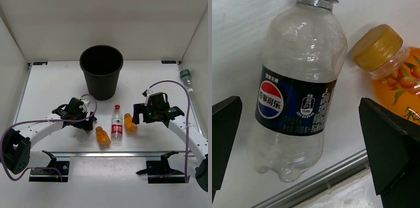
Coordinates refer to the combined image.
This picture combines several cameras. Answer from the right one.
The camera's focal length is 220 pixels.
The side of the gripper that the orange bottle at (415, 87) is on is the right.
